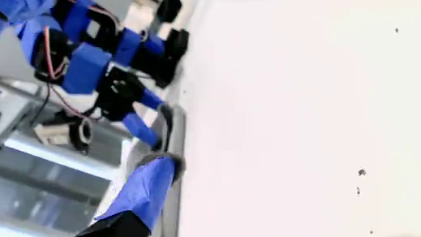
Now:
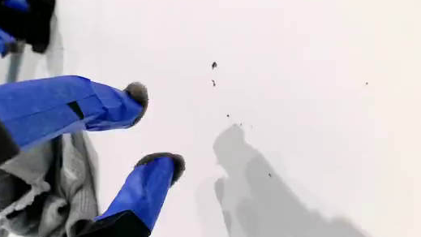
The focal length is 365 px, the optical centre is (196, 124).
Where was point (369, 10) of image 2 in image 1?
out of view
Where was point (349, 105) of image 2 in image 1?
out of view
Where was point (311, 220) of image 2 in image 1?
out of view
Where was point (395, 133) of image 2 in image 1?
out of view
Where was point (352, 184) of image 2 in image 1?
out of view
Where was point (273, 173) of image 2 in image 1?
out of view
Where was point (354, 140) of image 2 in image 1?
out of view
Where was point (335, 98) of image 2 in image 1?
out of view
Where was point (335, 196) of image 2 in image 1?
out of view
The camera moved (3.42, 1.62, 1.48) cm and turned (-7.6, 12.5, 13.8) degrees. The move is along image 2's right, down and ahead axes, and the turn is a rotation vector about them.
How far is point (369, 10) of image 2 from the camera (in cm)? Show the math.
In image 1: out of view, so can't triangulate
Depth by eye ≈ 10.9 cm
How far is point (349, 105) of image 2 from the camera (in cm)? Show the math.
In image 1: out of view, so can't triangulate
Depth by eye ≈ 11.1 cm
